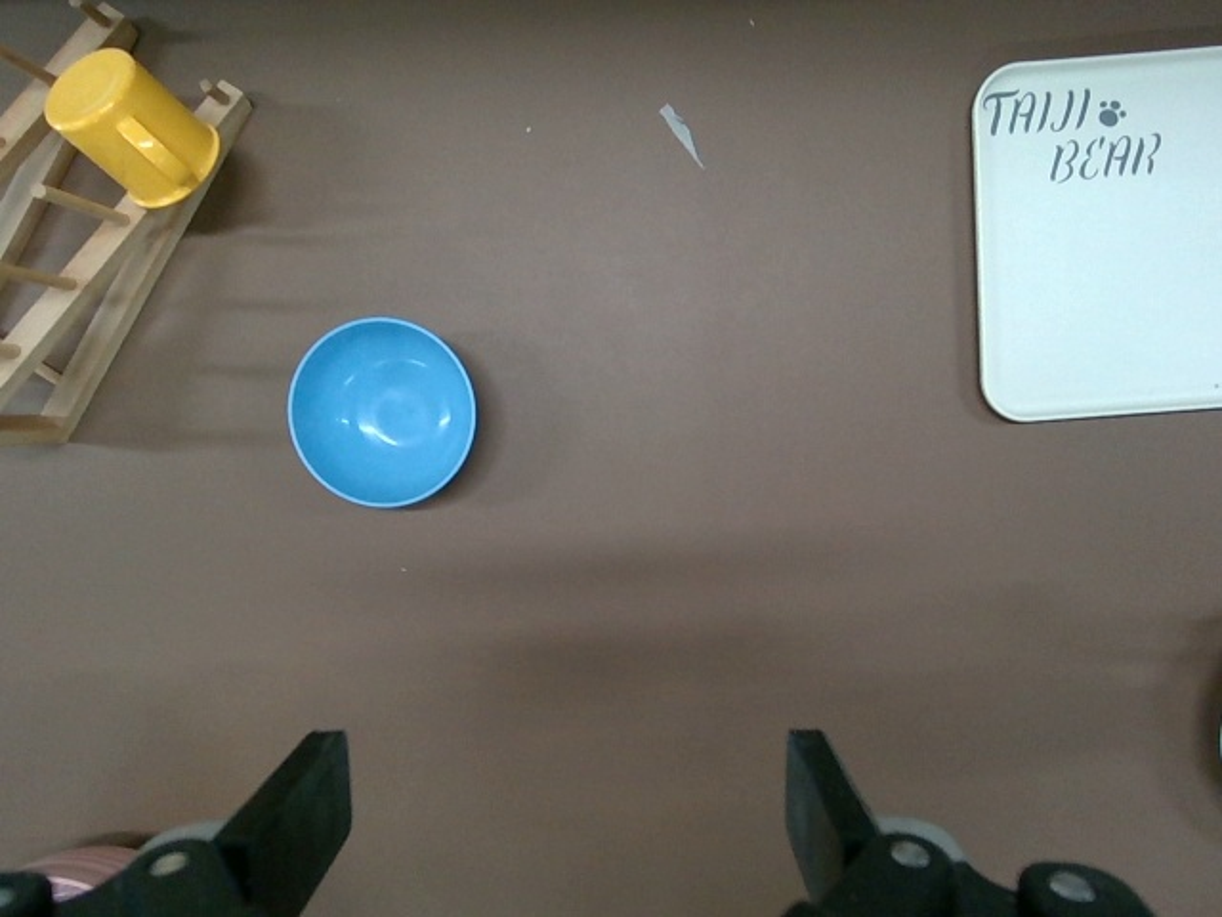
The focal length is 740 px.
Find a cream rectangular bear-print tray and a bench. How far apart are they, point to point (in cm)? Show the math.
Cream rectangular bear-print tray: at (1110, 285), depth ~ 55.5 cm
Bench: at (667, 610), depth ~ 58.2 cm
Gap in the image plane ~ 41.7 cm
Depth gap = 58.2 - 55.5 = 2.7 cm
Distance = sqrt(gap in the image plane**2 + depth gap**2) = sqrt(41.7**2 + 2.7**2) = 41.8 cm
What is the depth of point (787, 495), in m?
0.574
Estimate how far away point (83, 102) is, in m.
0.448
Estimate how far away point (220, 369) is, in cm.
57.1
